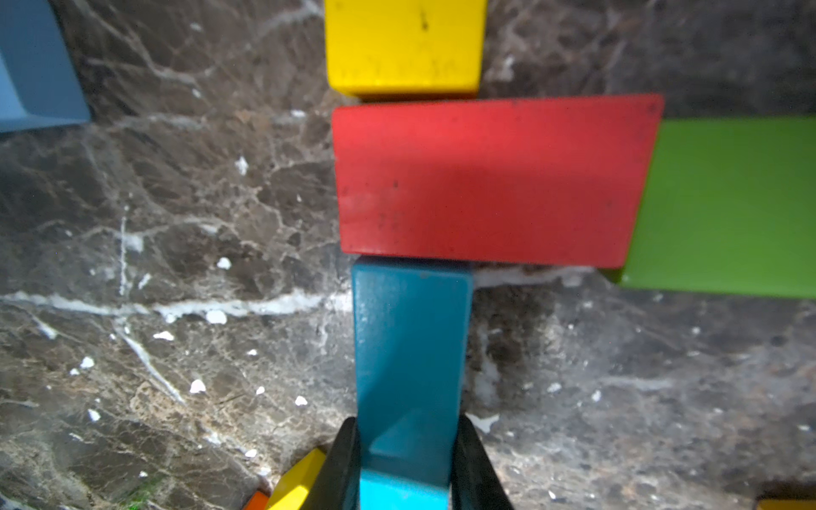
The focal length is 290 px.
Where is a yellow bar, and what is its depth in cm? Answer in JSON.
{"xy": [404, 43], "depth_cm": 5.1}
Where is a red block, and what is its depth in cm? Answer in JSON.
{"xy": [489, 181], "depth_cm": 5.4}
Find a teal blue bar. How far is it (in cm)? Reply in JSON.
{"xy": [411, 345], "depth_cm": 6.8}
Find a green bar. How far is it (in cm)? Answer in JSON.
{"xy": [723, 207], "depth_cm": 5.1}
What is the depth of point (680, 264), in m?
0.055
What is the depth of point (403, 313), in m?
0.065
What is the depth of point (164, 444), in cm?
13.5
